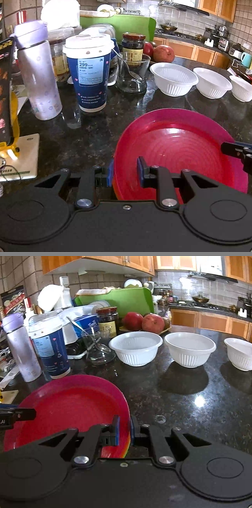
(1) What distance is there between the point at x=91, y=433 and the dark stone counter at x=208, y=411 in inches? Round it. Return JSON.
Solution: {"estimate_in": 8}
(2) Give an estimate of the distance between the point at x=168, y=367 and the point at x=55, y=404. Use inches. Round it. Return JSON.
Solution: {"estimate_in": 10}
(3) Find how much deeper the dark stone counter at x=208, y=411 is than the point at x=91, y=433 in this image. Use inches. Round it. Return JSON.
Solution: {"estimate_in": 5}
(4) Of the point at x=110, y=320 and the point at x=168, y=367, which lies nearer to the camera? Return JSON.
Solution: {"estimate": "point at x=168, y=367"}
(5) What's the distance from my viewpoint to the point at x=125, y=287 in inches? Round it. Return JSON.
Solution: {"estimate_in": 64}
